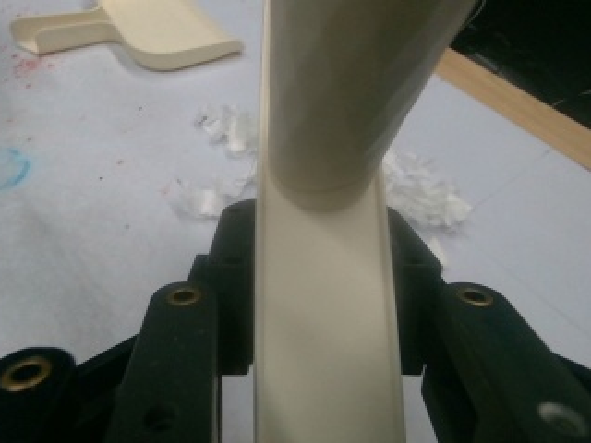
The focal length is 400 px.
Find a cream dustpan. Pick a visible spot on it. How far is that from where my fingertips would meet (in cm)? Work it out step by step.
Where the fingertips would meet: at (306, 244), depth ≈ 11.2 cm
Cream dustpan: at (152, 32), depth ≈ 40.2 cm
Ahead = object depth - fingertip depth = 40.2 - 11.2 = 29.0 cm
Right of the fingertips ≈ -13.1 cm
Down from the fingertips ≈ -19.7 cm
Total distance = √(ahead² + right² + down²) = √(29.0² + (-13.1)² + (-19.7)²) = 37.4 cm
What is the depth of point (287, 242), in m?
0.08
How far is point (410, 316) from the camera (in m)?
0.08
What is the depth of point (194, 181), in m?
0.29
